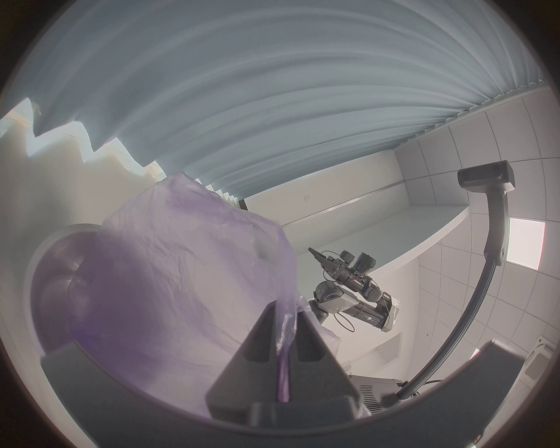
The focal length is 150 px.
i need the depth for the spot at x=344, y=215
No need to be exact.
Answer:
about 217cm
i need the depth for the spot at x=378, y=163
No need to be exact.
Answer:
about 205cm
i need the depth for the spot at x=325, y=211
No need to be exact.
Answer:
about 216cm
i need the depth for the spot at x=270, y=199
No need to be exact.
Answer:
about 213cm
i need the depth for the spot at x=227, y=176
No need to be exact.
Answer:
about 100cm
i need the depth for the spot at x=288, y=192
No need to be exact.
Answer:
about 212cm
